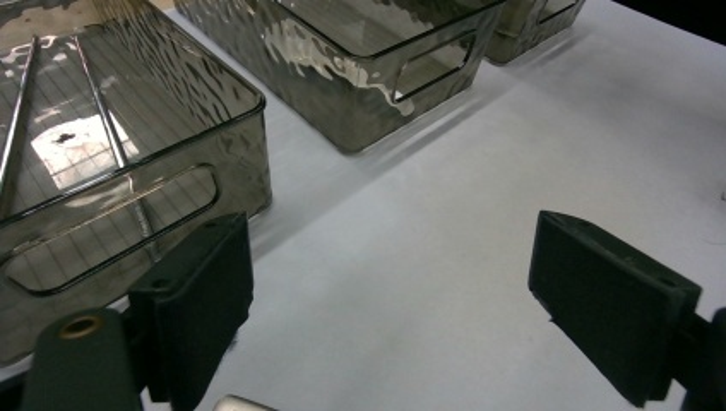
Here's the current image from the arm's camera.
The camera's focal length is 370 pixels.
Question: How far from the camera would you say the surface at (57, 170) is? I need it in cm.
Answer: 22.8

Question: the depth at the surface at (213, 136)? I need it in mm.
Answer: 159

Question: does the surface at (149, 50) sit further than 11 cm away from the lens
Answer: Yes.

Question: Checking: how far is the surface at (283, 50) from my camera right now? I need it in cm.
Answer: 24.9

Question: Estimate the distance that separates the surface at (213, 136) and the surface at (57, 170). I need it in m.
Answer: 0.143

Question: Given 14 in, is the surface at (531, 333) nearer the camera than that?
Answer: Yes.

